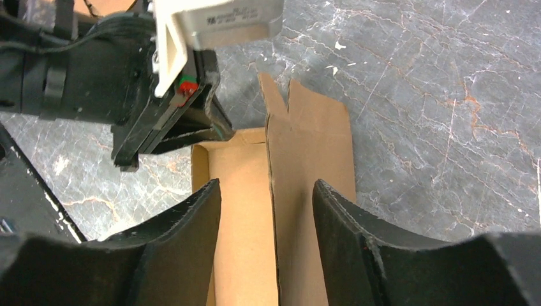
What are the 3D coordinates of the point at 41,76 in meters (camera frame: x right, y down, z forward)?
(-0.104, -0.035, 0.125)

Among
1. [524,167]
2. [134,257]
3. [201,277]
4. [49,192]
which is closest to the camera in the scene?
[134,257]

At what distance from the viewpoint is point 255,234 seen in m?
0.285

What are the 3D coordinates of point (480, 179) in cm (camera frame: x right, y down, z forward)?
(19.8, 2.4, 25.6)

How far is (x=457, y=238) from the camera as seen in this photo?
25.8 cm

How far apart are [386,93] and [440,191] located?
0.352ft

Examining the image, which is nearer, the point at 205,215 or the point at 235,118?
the point at 205,215

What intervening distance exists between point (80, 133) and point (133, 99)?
0.728ft

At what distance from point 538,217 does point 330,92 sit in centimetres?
22.1

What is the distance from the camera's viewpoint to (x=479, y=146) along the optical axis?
0.256m

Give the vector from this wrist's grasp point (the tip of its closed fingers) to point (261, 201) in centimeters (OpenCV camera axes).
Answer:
(-0.6, 3.3, 13.5)

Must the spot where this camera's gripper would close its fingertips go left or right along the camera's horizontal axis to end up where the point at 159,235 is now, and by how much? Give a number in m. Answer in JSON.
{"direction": "left", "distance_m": 0.028}

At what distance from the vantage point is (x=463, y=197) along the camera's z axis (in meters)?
0.258

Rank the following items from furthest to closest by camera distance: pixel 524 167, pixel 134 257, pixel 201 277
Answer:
pixel 524 167 → pixel 201 277 → pixel 134 257

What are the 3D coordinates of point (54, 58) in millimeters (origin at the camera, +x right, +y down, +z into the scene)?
(-99, -44, 126)

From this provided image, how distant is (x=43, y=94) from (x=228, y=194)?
0.188 m

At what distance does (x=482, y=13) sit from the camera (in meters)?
0.258

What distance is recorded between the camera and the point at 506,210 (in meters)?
0.252

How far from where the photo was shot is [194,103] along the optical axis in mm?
170

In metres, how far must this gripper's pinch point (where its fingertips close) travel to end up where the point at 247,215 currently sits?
0.146

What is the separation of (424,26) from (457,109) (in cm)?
8.7

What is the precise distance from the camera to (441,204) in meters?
0.260

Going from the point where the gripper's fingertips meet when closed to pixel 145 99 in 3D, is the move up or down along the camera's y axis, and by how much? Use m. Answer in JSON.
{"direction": "up", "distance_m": 0.044}

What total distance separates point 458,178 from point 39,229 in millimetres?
458

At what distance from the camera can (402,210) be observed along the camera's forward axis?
26.5 centimetres

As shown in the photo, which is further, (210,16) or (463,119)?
(463,119)

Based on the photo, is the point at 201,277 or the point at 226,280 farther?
the point at 226,280
